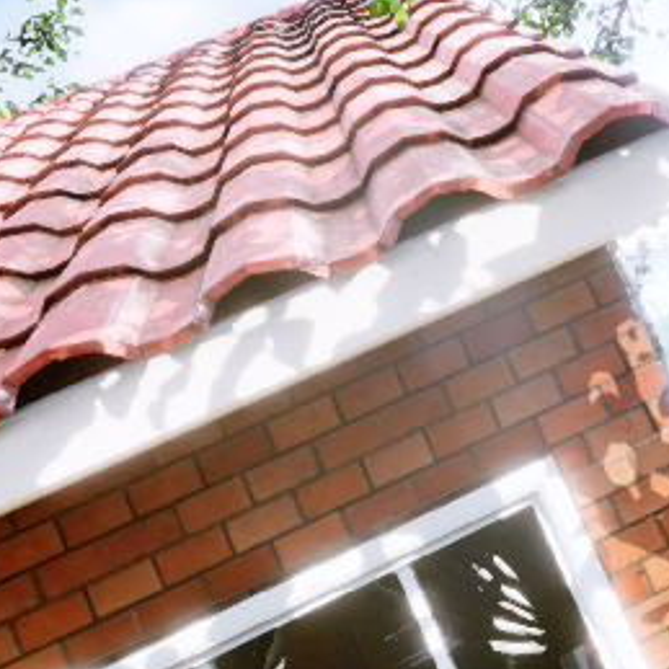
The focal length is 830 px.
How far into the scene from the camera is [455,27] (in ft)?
13.1

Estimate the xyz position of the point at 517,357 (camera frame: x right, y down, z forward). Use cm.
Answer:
(67, 8, 292)

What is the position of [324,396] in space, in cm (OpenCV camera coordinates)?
(-1, 21, 302)

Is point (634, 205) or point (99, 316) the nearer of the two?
point (634, 205)

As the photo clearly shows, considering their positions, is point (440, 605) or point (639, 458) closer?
point (639, 458)

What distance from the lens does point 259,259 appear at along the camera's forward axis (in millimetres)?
2334

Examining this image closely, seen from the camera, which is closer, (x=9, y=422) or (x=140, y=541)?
(x=9, y=422)

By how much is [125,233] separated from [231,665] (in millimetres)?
1587

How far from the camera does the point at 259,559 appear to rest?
3.05 metres

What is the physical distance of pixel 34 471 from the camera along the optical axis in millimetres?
2503

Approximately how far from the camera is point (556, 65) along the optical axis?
9.05ft

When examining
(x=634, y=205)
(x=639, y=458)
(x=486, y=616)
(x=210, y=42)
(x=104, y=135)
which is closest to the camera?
(x=634, y=205)

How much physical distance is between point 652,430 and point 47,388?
78.4 inches

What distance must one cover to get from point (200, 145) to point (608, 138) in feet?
7.37

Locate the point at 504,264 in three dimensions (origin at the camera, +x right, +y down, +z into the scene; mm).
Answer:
(494, -202, 2319)

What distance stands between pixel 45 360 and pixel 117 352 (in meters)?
0.17

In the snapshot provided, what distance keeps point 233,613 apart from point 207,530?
29cm

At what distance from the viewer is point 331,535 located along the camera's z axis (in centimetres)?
301

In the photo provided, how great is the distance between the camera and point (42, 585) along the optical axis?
3154mm

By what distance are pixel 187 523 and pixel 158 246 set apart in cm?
96

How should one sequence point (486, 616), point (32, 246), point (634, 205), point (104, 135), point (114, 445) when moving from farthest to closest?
1. point (104, 135)
2. point (32, 246)
3. point (486, 616)
4. point (114, 445)
5. point (634, 205)

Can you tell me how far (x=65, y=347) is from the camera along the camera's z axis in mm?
2399

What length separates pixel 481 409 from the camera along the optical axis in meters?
2.94
